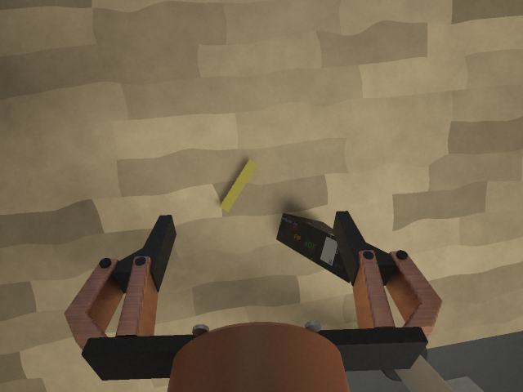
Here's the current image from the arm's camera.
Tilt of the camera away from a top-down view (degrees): 10
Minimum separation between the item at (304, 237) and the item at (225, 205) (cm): 7.8
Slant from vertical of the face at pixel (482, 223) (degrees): 90
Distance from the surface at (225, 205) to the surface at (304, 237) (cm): 12.9
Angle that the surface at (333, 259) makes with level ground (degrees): 63
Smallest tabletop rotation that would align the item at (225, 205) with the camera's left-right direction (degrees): 57
